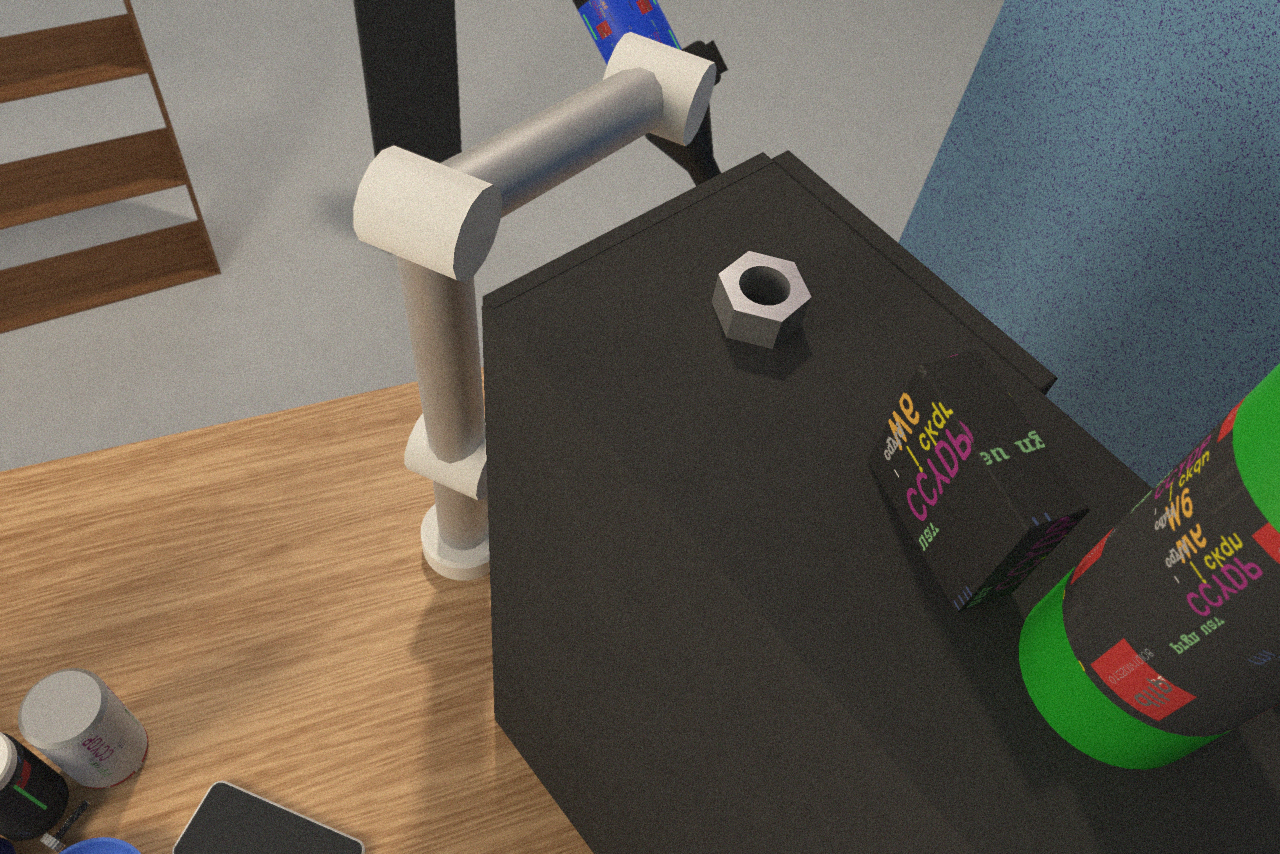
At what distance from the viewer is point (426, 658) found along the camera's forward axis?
1.003 m

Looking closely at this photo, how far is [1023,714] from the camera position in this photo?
15.90 inches

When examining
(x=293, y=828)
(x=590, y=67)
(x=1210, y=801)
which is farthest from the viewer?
(x=590, y=67)

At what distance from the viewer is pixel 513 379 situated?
19.78 inches

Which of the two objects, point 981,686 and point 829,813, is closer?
point 981,686

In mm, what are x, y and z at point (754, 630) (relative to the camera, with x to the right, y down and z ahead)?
(47, 83, 427)

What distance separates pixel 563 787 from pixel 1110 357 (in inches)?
25.46

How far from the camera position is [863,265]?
529 mm

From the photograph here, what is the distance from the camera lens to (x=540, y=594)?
2.129ft

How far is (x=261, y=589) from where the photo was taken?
1.025 m

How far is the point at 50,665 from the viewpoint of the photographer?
3.157ft

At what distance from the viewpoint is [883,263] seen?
1.743ft

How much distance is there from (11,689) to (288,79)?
2.068 m

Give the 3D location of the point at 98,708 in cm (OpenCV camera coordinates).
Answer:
(-42.8, 22.3, 82.7)

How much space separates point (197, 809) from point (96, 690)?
0.145 m

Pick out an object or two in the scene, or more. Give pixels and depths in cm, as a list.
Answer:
- nut (766, 284): 50.3 cm

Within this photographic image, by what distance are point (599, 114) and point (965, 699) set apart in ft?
1.616

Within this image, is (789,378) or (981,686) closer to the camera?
(981,686)
